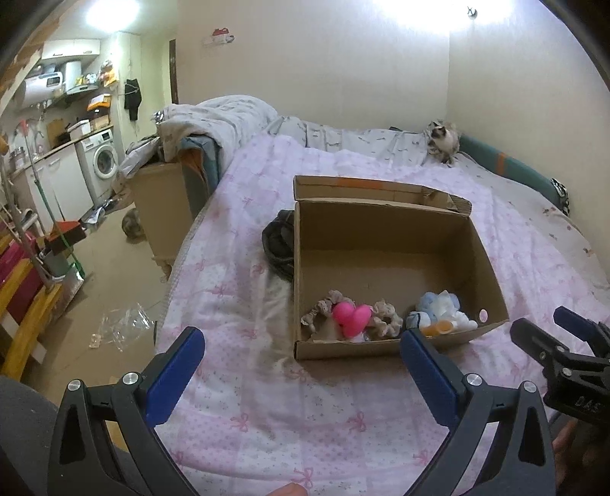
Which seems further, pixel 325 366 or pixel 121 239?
pixel 121 239

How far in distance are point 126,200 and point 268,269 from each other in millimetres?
2296

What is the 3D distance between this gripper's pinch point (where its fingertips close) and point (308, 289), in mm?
209

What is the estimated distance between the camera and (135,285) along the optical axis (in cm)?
100.3

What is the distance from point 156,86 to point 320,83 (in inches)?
107.63

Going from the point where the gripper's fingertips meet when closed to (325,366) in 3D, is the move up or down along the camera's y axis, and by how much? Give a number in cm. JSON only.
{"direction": "down", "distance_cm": 9.3}

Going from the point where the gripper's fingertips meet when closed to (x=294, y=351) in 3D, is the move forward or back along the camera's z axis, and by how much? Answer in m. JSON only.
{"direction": "forward", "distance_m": 0.115}

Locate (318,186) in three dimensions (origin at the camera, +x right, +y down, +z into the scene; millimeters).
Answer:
(33, -149, 460)

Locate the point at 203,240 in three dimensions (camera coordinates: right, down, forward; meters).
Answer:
(-0.195, -0.038, 0.435)

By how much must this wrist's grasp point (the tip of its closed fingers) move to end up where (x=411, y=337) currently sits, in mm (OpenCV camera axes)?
(52, 2, -33)

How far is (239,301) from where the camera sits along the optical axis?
0.335m

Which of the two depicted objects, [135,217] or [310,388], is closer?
[310,388]

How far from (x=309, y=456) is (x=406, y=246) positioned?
0.341 meters

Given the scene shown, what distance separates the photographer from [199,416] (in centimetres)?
19.8

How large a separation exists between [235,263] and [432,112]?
1921mm

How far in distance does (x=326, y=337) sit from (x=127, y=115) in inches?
131.79

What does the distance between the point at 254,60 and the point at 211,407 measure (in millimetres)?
1806

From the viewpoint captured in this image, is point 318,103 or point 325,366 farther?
point 318,103

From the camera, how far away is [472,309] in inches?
11.42

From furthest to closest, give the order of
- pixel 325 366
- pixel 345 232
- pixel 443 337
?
pixel 345 232 → pixel 325 366 → pixel 443 337

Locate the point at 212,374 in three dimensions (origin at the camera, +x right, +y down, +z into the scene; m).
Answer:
(-0.107, 0.136, 0.241)

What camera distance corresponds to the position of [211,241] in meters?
0.426

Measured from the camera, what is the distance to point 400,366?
254 mm

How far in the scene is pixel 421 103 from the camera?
1350mm

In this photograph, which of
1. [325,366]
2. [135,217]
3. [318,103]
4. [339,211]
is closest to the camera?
[325,366]

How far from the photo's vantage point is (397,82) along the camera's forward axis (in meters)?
1.261

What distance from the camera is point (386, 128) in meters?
1.503
